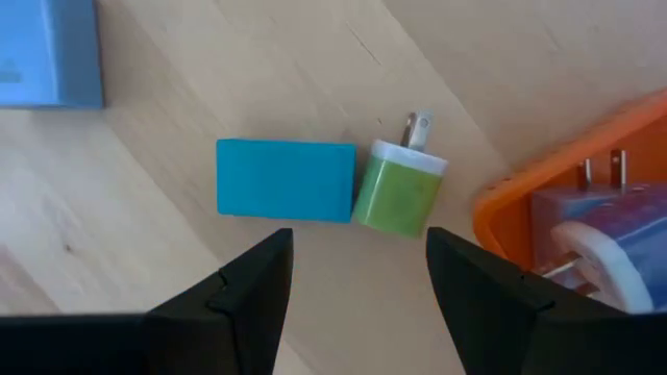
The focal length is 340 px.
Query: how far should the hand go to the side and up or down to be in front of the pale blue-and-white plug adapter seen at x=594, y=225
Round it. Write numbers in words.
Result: right eight centimetres / up zero centimetres
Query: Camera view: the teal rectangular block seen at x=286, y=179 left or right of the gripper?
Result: left
